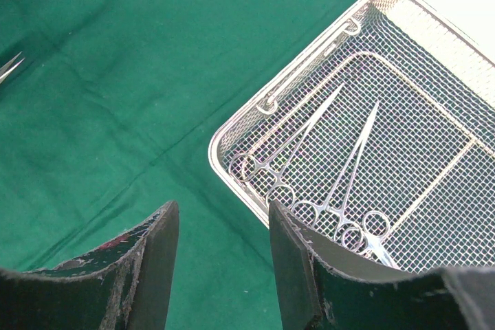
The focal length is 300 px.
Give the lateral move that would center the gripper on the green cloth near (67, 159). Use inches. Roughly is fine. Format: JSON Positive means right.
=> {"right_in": -7}
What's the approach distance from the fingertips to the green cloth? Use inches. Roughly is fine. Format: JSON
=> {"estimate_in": 5}
